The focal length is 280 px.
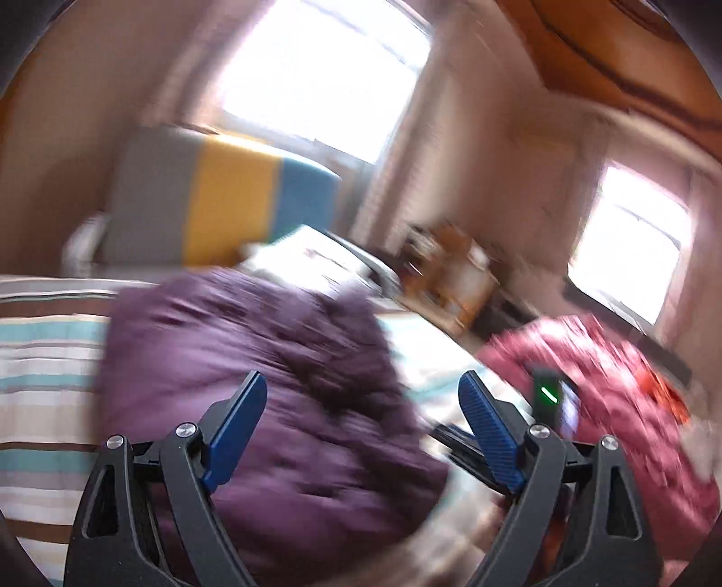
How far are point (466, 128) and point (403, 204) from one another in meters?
1.157

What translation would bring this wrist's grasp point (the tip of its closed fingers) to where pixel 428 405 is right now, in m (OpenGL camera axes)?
(0.111, -0.138, -0.293)

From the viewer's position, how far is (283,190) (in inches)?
48.59

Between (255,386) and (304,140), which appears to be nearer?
(255,386)

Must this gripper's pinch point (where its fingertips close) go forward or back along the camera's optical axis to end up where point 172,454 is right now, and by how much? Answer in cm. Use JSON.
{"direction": "back", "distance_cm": 6.9}

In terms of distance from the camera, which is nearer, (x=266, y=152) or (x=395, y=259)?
(x=266, y=152)

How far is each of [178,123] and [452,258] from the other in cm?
172.3

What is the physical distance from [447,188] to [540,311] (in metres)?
1.453

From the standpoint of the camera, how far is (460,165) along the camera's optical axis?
2219 mm

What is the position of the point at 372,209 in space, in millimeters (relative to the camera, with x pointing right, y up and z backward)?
(79, 592, -1764)

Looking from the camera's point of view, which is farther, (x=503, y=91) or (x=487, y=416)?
(x=503, y=91)

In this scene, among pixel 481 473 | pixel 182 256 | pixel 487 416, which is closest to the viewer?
pixel 487 416

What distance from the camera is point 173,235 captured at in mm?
929

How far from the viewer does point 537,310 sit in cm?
228.8

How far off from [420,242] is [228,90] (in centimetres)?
163.6

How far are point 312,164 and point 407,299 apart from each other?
0.924m

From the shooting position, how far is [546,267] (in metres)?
2.197

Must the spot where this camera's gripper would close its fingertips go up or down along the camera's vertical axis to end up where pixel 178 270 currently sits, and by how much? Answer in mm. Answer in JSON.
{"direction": "up", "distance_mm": 155}

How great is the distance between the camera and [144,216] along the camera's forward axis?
2.673ft

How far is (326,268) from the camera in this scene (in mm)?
1025

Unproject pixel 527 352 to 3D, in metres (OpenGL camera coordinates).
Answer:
(0.637, -0.202, -0.913)

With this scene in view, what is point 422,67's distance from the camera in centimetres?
132.1

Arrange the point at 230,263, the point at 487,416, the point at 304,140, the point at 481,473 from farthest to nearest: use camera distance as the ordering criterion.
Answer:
the point at 304,140, the point at 230,263, the point at 481,473, the point at 487,416

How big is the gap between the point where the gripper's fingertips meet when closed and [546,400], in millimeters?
163

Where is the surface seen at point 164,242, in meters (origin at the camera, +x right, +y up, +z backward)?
(-0.788, 0.231, -0.911)

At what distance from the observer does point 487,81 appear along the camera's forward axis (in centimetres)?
179.1

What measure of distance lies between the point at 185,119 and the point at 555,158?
9.734 feet
